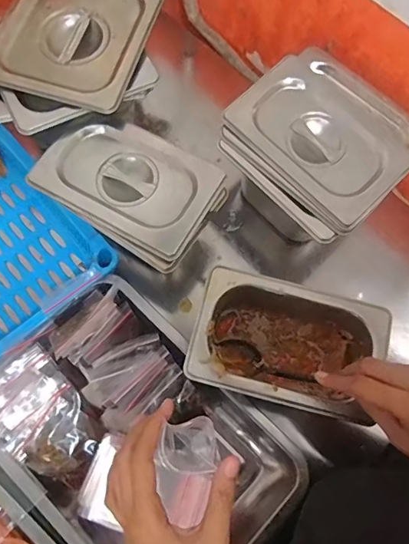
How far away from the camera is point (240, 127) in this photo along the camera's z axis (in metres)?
0.447

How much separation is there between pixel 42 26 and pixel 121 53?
0.095m

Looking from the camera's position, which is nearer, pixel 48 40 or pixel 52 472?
pixel 52 472

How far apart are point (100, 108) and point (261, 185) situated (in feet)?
0.592

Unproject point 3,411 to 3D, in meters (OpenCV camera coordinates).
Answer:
(-0.200, 0.139, 0.420)

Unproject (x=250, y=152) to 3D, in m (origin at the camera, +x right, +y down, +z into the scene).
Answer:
(0.047, -0.122, 0.446)

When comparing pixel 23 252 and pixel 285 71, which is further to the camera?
pixel 23 252

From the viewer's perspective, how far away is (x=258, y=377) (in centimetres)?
40.4

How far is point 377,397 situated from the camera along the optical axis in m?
0.317

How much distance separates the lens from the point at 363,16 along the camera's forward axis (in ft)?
1.525

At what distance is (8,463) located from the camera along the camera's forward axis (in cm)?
40.6

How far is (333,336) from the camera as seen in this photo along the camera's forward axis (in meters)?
0.456

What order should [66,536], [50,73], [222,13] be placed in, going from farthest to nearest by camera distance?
[222,13], [50,73], [66,536]

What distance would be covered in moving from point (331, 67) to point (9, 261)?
16.74 inches

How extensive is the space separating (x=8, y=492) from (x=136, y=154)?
0.352 metres

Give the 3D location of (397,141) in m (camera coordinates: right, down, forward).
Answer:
(0.199, -0.135, 0.454)

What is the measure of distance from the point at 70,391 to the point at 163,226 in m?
0.195

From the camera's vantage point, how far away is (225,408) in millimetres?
454

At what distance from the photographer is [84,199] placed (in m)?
0.423

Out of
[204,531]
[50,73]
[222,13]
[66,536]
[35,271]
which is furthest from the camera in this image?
[222,13]

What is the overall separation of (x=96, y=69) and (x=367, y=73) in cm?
30.6

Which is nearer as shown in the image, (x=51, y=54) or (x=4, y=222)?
(x=51, y=54)

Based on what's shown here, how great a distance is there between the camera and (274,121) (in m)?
0.452
